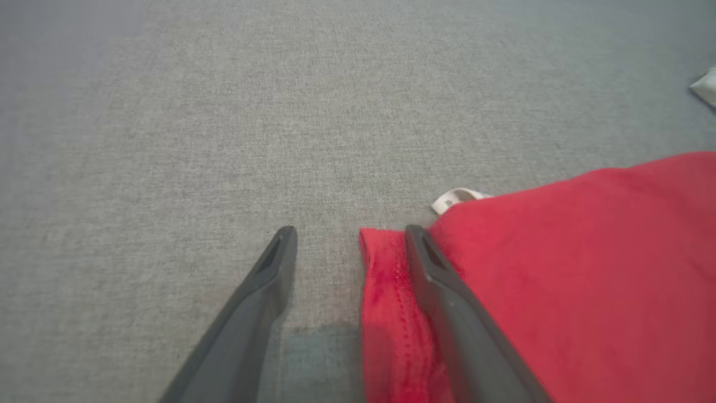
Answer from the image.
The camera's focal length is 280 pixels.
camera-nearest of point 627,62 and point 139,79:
Point 139,79
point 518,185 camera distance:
4.8 inches
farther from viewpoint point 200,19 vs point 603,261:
Point 200,19
